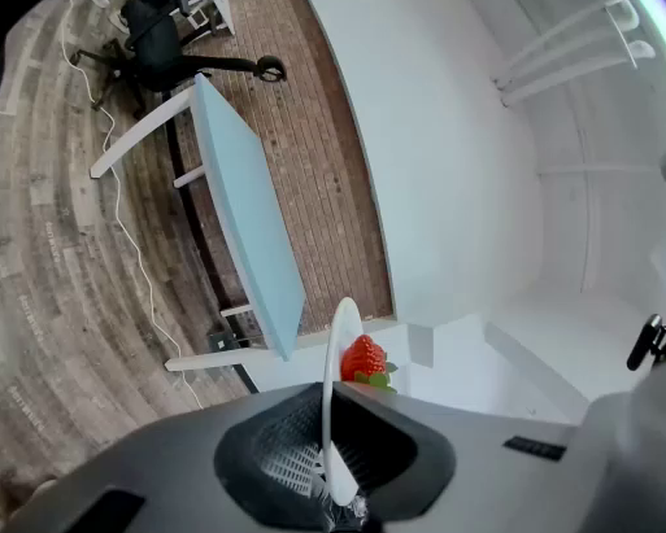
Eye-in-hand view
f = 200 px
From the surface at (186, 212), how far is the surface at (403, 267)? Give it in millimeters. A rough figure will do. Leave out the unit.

1186

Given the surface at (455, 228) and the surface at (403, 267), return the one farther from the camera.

surface at (403, 267)

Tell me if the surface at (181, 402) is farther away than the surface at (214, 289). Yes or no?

No

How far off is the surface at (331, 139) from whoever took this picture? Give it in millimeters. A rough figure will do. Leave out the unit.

828

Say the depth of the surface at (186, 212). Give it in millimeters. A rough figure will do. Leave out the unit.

923

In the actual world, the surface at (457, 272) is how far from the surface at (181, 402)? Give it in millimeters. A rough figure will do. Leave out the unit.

1393

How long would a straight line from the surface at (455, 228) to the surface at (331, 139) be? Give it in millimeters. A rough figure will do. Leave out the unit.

671

